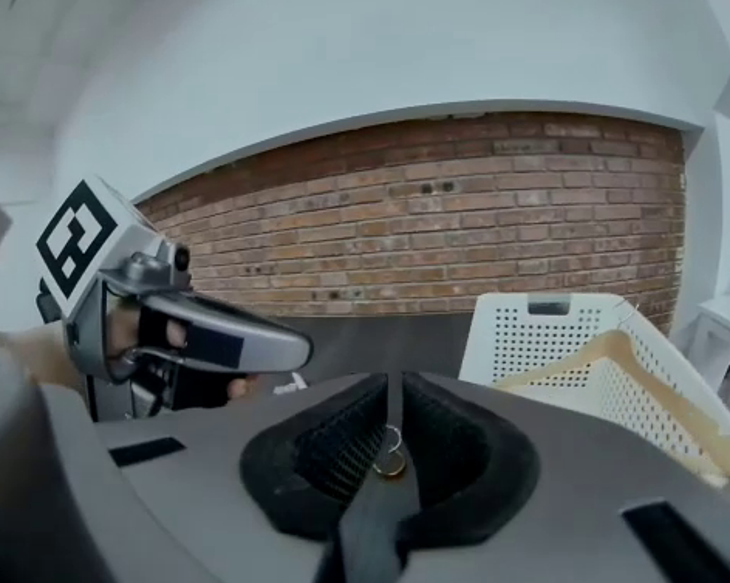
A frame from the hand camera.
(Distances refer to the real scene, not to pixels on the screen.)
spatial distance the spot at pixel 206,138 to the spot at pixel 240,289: 660 mm
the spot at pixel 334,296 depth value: 922 mm
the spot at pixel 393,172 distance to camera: 705 mm
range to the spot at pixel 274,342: 142 mm
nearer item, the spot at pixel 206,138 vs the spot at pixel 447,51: the spot at pixel 447,51
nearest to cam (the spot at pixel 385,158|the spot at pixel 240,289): the spot at pixel 385,158
